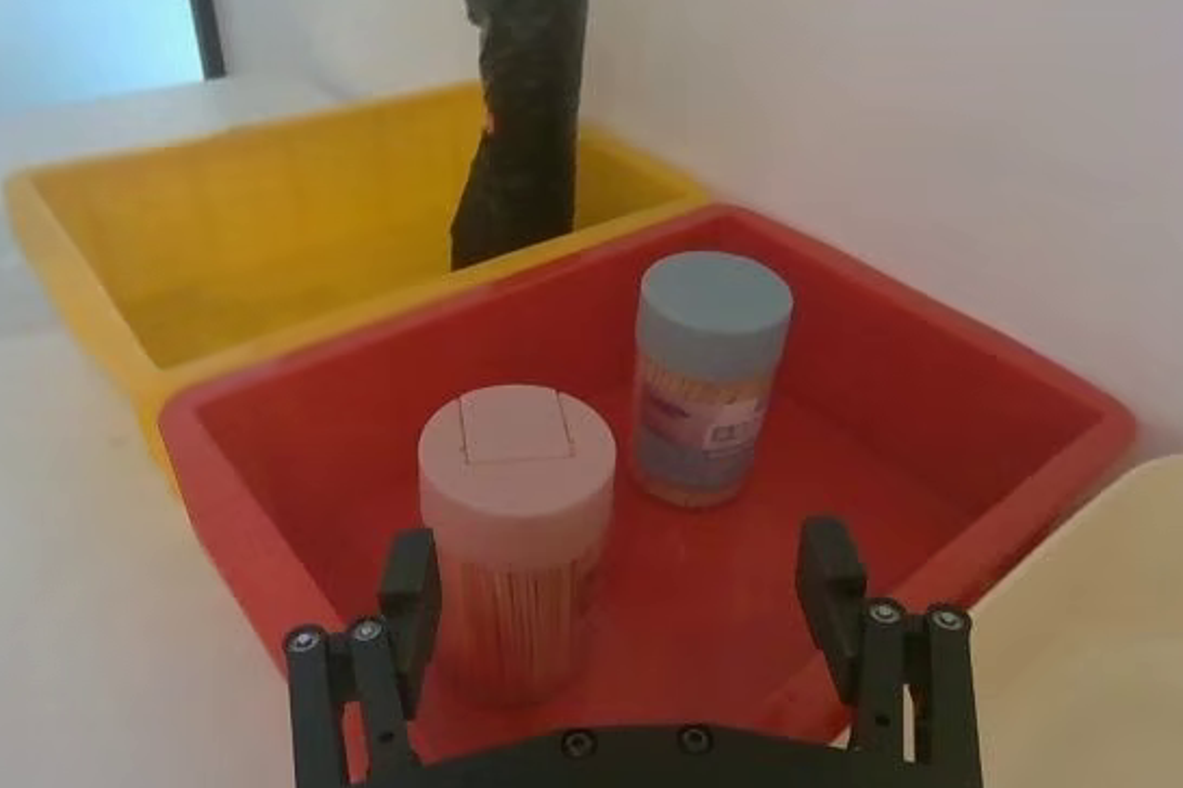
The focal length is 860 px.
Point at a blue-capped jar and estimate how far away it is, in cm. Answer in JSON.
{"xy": [713, 308], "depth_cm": 26.5}
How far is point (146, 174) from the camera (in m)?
0.37
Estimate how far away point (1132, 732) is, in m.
0.24
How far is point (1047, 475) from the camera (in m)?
0.23
